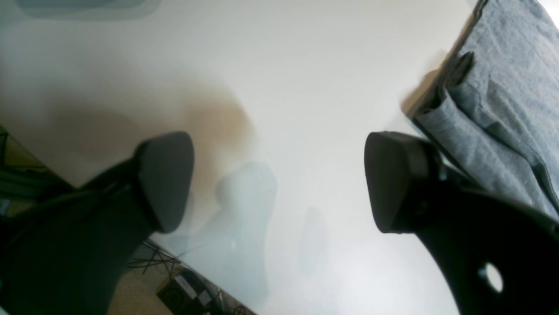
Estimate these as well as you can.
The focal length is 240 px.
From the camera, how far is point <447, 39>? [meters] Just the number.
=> 0.252
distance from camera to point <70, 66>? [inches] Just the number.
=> 6.4
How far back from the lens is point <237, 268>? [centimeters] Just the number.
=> 15.7
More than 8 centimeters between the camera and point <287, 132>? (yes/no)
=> Yes.
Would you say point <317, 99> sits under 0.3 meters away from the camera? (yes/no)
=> Yes.
